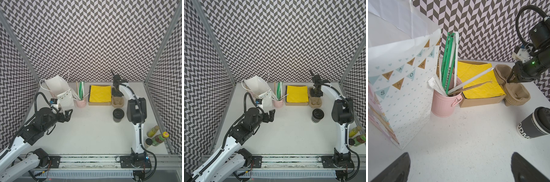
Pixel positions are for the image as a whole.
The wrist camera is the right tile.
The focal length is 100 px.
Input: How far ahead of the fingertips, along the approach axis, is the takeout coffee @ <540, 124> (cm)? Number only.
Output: 20.0
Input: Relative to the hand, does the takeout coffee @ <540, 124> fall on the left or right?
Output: right
